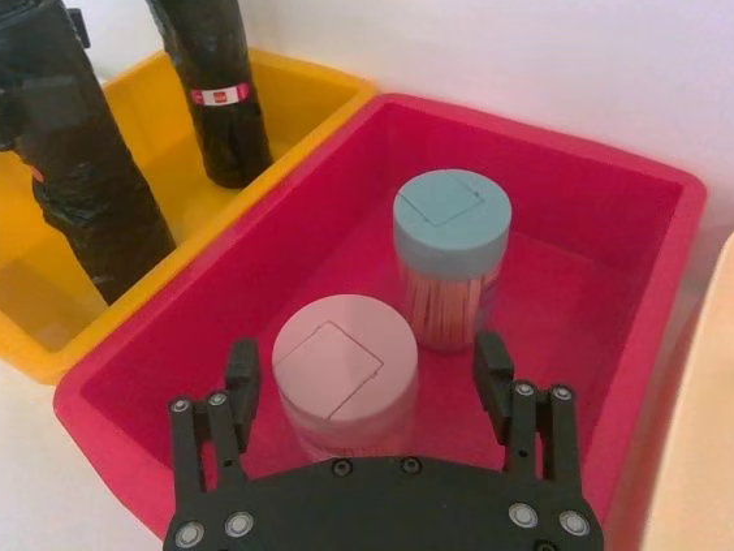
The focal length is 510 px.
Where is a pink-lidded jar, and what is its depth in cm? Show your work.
Location: (335, 388)
Endpoints: (275, 380), (418, 370)
Size in the image = √((418 - 275)² + (380 - 370)²) = 143 px
Real size ≈ 4.6 cm
Depth = focal length · real size / size in the image = 510 · 4.6 / 143 = 16.4 cm
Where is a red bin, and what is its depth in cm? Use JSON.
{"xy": [565, 167], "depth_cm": 26.0}
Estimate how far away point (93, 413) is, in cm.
18.1
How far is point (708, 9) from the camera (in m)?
0.202
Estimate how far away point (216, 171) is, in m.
0.346
